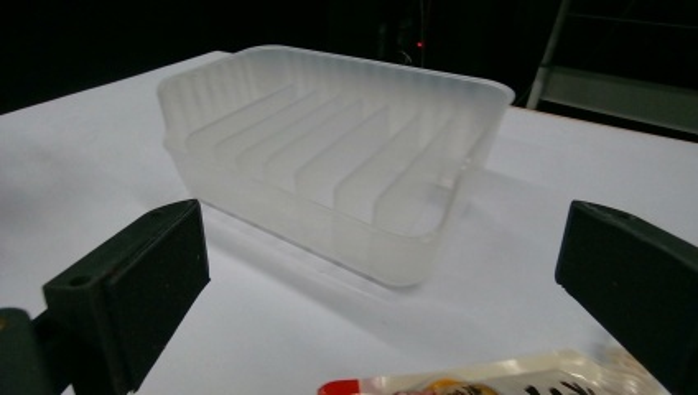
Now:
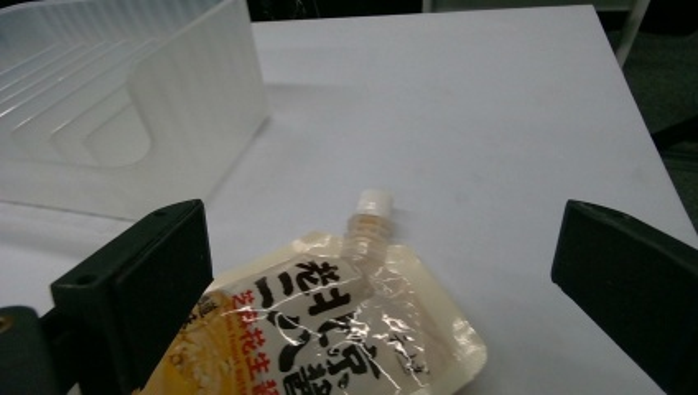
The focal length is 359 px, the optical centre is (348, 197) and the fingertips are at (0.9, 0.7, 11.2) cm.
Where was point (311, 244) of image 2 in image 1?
[566, 360]
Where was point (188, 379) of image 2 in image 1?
out of view
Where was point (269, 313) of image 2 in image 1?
out of view
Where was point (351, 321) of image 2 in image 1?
out of view
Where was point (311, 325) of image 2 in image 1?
out of view
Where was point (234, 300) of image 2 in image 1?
out of view
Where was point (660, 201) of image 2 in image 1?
out of view
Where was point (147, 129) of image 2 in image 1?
[446, 209]
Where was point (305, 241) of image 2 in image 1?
[561, 355]
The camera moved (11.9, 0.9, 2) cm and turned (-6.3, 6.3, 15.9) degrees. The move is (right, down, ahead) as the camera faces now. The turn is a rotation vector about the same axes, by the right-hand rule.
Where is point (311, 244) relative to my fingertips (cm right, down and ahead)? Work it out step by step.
Same point in image 1: (566, 360)
Lens distortion: small
With the camera's turn undone = (566, 360) rotated by (6.3, -6.3, -15.9) degrees = (537, 253)
Shift in x = 537 - 311 = 226 px
Pixels from centre = 537 - 348 = 189 px
Depth = (focal length * move right - pixels from centre * move ahead) / shift = (359 * 11.9 - 189 * 2) / 226 = (4272.1 - 378) / 226 = 3894.1 / 226 = 17.2 cm
Right of the camera = (x - centre x) * depth / focal length = (311 - 348) * 17.2 / 359 = -1.8 cm
Down from the camera = (y - centre y) * depth / focal length = (244 - 197) * 17.2 / 359 = 2.3 cm
From the fingertips = (right, down, depth) - fingertips = (-1.8, 2.3, 17.2) - (0.9, 0.7, 11.2) = (-2.7, 1.6, 6.0) cm
Between the fingers? no
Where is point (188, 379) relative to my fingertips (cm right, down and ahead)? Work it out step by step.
Same point in image 1: out of view, so can't triangulate
Depth ≈ 12.4 cm
Right of the camera = (x - centre x) * depth / focal length = (188 - 348) * 12.4 / 359 = -5.5 cm
Down from the camera = (y - centre y) * depth / focal length = (379 - 197) * 12.4 / 359 = 6.3 cm
From the fingertips = (right, down, depth) - fingertips = (-5.5, 6.3, 12.4) - (0.9, 0.7, 11.2) = (-6.4, 5.6, 1.2) cm
Between the fingers? no
